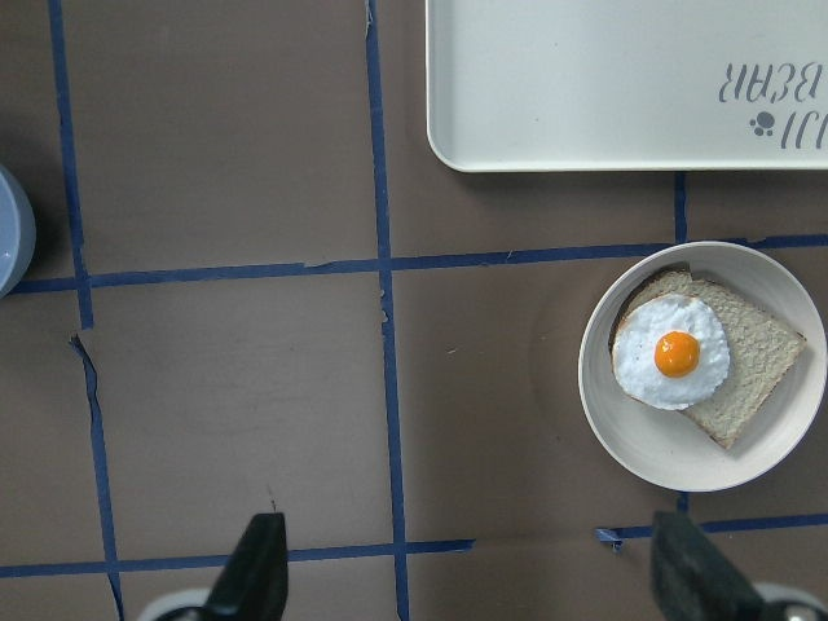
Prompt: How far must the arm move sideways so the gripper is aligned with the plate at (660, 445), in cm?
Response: Right by 18.5 centimeters.

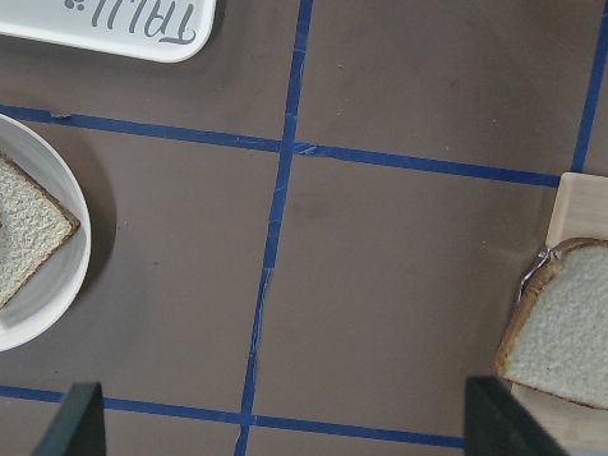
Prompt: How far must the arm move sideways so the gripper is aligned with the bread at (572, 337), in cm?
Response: Right by 26.0 centimeters.

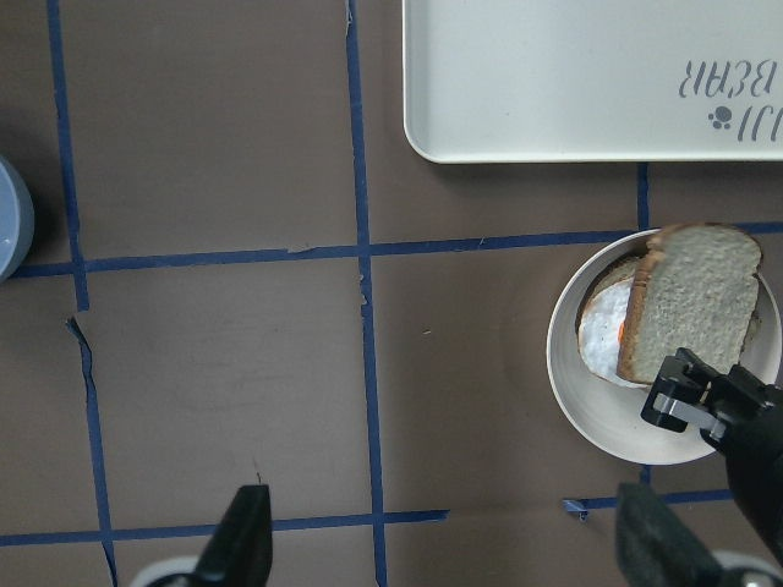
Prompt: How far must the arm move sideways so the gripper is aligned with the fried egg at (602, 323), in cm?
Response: Right by 15.7 centimeters.

